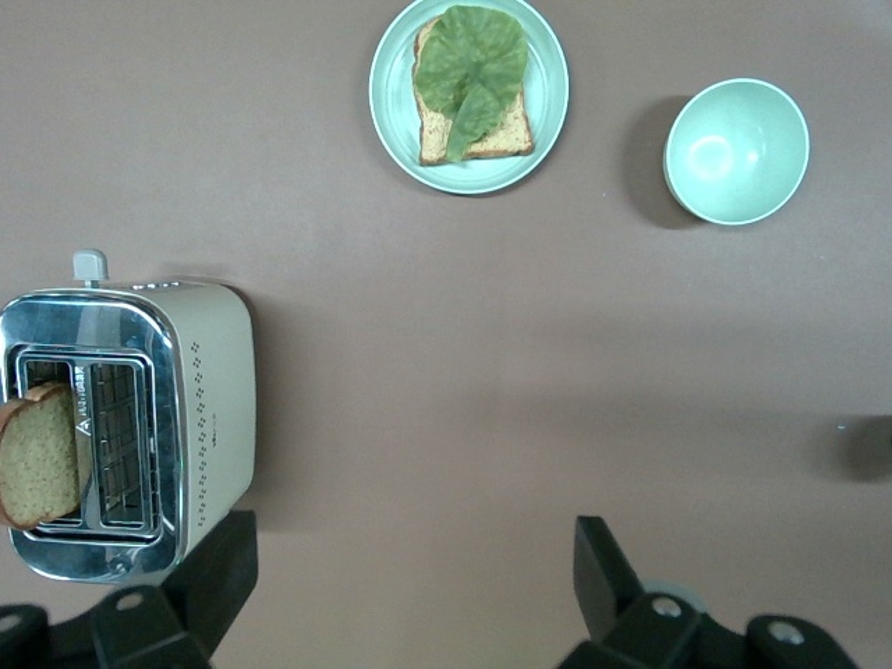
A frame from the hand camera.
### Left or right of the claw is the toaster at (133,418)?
For the toaster at (133,418), it's left.

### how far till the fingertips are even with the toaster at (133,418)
Still 29.3 cm.

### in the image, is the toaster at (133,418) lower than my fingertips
No.

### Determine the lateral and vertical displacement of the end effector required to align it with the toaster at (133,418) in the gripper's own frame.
Move 26.2 cm to the left and 3.1 cm down.

